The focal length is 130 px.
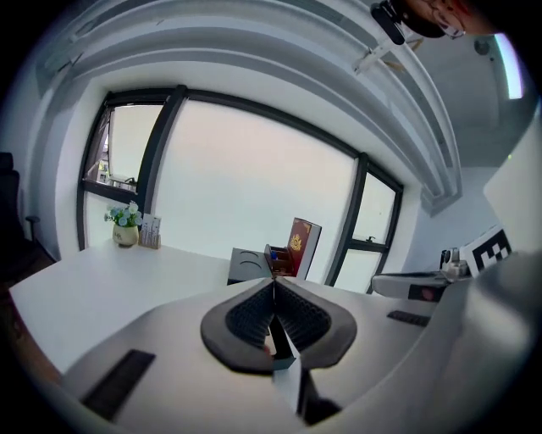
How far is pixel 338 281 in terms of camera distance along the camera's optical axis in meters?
1.245

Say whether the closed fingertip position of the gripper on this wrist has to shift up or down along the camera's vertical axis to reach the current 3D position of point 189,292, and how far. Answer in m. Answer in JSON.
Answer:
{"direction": "down", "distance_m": 0.170}

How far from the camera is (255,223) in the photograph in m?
0.938

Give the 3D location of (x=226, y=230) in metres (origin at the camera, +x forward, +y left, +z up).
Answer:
(0.892, 0.336, -0.099)

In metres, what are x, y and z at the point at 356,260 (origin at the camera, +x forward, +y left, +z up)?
(1.270, -0.964, -0.508)

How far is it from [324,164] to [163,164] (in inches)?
50.09

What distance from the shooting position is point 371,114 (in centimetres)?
69.5

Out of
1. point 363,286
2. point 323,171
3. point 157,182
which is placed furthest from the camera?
point 363,286

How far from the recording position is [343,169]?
3.532 feet

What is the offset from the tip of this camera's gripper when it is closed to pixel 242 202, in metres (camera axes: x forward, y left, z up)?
(0.785, 0.224, 0.156)

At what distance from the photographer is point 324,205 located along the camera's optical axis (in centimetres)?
106.9

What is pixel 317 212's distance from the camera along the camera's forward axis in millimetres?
1059

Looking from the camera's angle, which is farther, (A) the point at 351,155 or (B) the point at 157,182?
(A) the point at 351,155

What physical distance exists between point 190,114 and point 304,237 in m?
1.138

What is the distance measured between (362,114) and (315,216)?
35.78 inches

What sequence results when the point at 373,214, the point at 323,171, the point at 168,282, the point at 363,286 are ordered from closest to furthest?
the point at 168,282 → the point at 323,171 → the point at 373,214 → the point at 363,286

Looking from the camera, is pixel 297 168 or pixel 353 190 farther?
pixel 353 190

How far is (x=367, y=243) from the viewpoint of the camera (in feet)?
4.007

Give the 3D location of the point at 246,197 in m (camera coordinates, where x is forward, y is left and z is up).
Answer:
(0.898, 0.187, 0.133)

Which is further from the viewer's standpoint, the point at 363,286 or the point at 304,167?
the point at 363,286

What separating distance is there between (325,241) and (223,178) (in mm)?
1013

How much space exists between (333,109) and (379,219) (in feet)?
4.312

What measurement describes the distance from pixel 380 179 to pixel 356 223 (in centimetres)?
59.5

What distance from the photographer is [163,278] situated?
1.010 ft

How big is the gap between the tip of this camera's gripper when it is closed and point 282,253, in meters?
0.461

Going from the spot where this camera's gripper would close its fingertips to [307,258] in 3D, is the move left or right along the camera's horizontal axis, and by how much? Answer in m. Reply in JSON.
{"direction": "right", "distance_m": 0.127}

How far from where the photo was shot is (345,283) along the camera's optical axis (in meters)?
1.291
